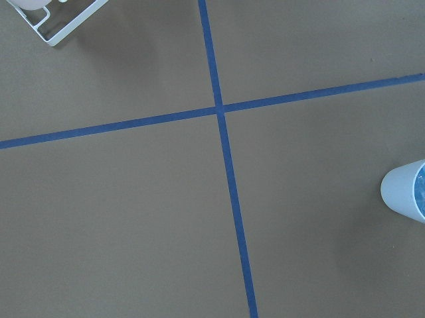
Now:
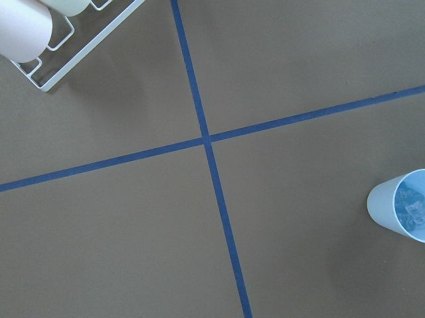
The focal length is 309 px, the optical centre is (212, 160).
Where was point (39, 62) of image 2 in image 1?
[47, 13]
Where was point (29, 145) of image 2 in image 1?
[33, 102]
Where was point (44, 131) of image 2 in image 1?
[49, 88]
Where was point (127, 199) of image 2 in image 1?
[133, 165]
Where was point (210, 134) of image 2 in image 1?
[223, 103]
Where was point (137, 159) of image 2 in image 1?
[145, 124]
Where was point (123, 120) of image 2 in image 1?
[134, 83]
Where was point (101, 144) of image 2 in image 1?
[109, 106]
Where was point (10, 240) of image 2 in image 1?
[10, 199]
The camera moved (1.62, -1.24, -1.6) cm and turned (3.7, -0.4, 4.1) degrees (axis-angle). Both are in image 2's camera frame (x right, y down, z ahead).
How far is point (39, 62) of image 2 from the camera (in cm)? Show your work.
Match in image 1: (47, 13)
Lens distortion: small
With the camera's turn undone = (47, 13) rotated by (-3.7, 0.4, -4.1) degrees = (45, 49)
Shift in y = 49 - 62 = -13 px
Pixels from centre = 49 - 160 = -111 px
Depth = (focal length * move down - pixels from centre * move ahead) / shift = (309 * (-1.24) - (-111) * (-1.6)) / (-13) = (-383.16 - 177.6) / (-13) = -560.76 / (-13) = 43.1 cm
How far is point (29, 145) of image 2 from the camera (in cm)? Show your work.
Match in image 1: (33, 102)
Lens distortion: small
With the camera's turn undone = (33, 102) rotated by (-3.7, 0.4, -4.1) degrees = (34, 135)
Shift in y = 135 - 145 = -10 px
Pixels from centre = 135 - 160 = -25 px
Depth = (focal length * move down - pixels from centre * move ahead) / shift = (309 * (-1.24) - (-25) * (-1.6)) / (-10) = (-383.16 - 40) / (-10) = -423.16 / (-10) = 42.3 cm
